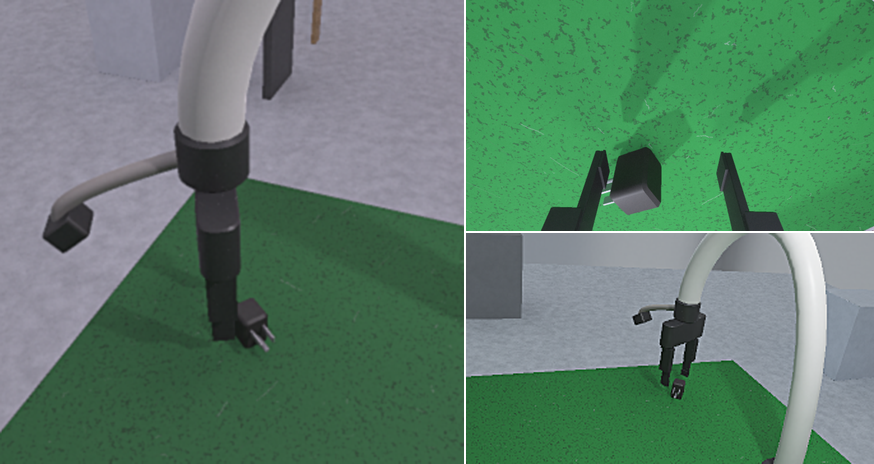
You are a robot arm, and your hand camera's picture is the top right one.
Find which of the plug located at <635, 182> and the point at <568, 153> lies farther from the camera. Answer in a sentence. Of the plug located at <635, 182> and the point at <568, 153>, the one sitting further away is the point at <568, 153>.
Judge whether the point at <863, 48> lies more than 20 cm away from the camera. no
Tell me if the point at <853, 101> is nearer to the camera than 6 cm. no
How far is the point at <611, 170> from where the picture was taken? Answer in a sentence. The point at <611, 170> is at a depth of 18.8 cm.
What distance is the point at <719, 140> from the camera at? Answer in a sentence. The distance from the camera to the point at <719, 140> is 17.1 cm.
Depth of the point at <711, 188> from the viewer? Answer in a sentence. The point at <711, 188> sits 20.5 cm from the camera.
